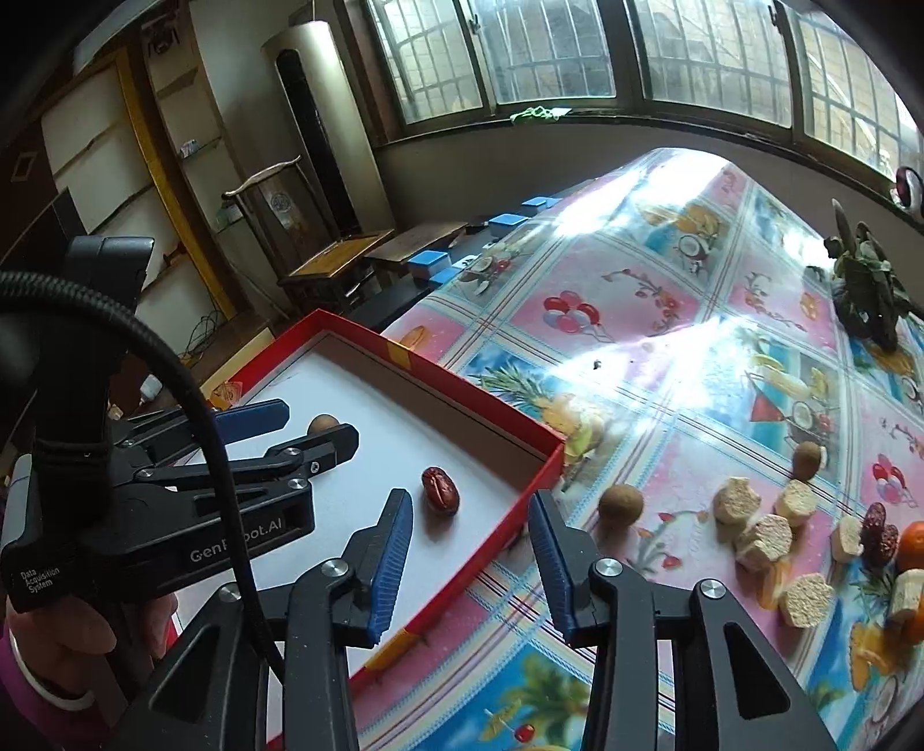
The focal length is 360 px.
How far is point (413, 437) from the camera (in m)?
0.224
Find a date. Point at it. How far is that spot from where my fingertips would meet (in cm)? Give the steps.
Where the fingertips would meet: pixel (467, 509), depth ≈ 12.9 cm
Date: pixel (440, 490), depth ≈ 18.0 cm
Forward = object depth − fingertip depth = 18.0 − 12.9 = 5.1 cm
Right of the fingertips ≈ -1.4 cm
Down from the fingertips ≈ 0.4 cm
Straight-line distance = √(forward² + right² + down²) = √(5.1² + (-1.4)² + 0.4²) = 5.3 cm
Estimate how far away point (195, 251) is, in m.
1.273
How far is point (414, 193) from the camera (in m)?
1.615
